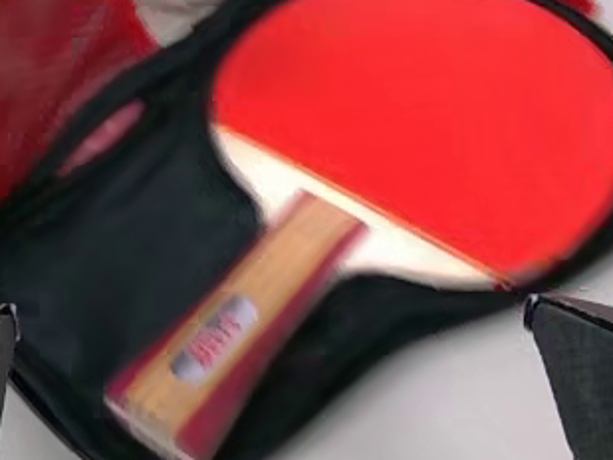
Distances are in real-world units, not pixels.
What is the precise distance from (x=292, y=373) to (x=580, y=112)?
15.8 centimetres

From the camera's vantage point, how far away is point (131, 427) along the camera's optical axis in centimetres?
21.6

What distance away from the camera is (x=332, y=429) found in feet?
0.745

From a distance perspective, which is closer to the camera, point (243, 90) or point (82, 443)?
point (82, 443)

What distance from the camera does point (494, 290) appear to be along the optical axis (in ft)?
0.853

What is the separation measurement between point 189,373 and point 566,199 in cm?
14.8

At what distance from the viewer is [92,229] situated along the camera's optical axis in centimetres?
26.6

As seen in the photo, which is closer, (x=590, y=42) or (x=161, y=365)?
(x=161, y=365)

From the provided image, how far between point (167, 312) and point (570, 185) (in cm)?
14.9

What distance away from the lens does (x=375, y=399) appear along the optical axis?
0.766 feet

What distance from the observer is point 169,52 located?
1.032ft

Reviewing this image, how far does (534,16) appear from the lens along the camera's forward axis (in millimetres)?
345

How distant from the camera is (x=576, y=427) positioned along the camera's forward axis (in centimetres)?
9.9

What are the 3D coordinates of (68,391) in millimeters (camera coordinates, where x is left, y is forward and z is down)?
(71, 225, 48)

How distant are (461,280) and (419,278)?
0.013 meters

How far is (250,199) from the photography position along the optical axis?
274 millimetres

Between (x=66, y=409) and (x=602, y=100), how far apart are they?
230 millimetres

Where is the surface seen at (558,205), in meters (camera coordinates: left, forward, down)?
(-0.085, 0.285, -0.008)

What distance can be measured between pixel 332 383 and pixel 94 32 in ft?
0.496

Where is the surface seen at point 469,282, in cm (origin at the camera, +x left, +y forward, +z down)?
(-5.1, 26.1, 1.7)
